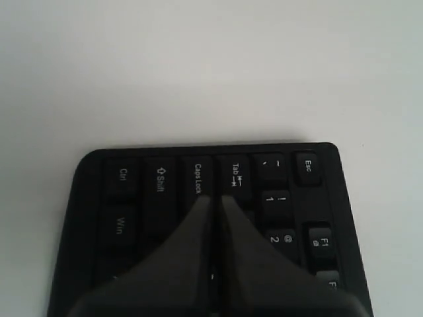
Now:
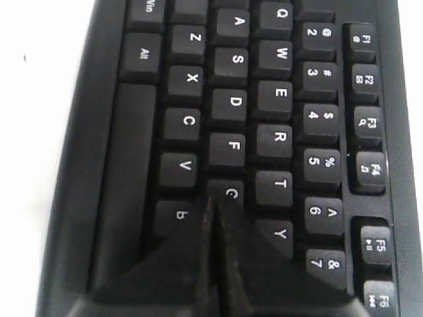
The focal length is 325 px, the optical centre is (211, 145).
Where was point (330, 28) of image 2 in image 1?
[291, 233]
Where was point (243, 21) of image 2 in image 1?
hidden
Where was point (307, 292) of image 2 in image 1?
on the gripper
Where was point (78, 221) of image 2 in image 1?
out of view
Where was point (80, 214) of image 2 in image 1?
out of view
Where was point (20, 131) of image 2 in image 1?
out of view
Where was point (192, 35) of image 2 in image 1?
hidden
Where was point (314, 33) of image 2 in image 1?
[277, 240]
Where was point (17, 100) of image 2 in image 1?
out of view
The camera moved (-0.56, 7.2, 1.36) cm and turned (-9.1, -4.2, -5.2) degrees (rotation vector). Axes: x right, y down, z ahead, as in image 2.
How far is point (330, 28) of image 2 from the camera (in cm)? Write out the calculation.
Match in image 1: (291, 233)
Lens distortion: small
Without the rotation = (291, 233) rotated by (9.1, 4.2, 5.2) degrees = (308, 188)
Shift in y = 188 − 28 = 160 px
Pixels from centre = 188 − 145 = 43 px
Depth = (focal length × move down − pixels from centre × move ahead) / shift = (325 × 7.2 − 43 × 1.36) / 160 = (2340 − 58.48) / 160 = 2281.52 / 160 = 14.3 cm
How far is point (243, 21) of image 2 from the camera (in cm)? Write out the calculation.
Match in image 1: hidden, so can't triangulate
Estimated depth ≈ 14.4 cm
